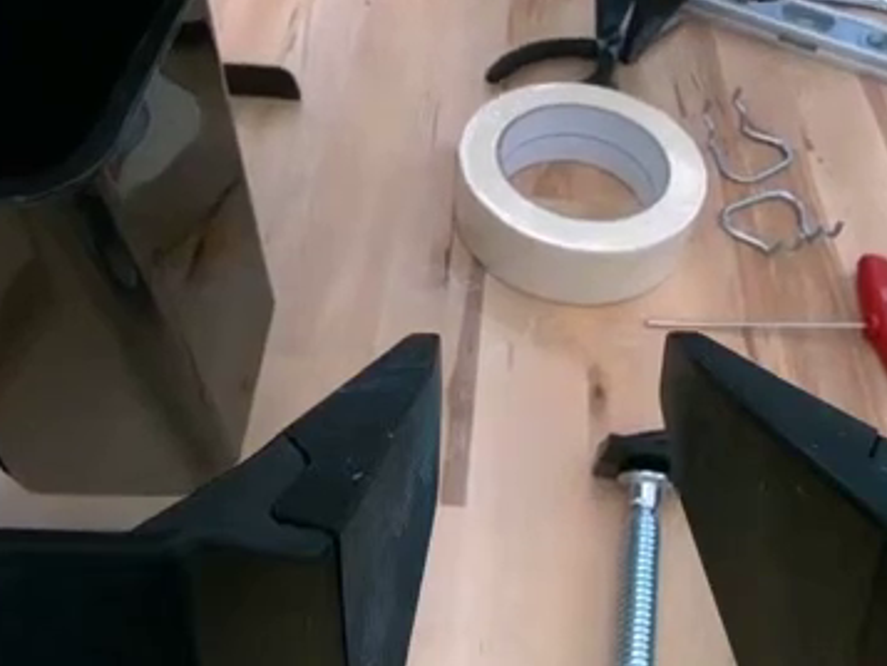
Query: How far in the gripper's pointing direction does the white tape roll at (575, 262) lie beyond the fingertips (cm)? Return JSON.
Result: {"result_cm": 21.9}
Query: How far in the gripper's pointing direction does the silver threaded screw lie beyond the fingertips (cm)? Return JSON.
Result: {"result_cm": 12.5}
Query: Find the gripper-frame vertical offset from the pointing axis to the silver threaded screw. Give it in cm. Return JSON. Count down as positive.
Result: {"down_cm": 14.2}
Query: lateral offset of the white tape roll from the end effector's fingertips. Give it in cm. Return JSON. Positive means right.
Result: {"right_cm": 2.6}
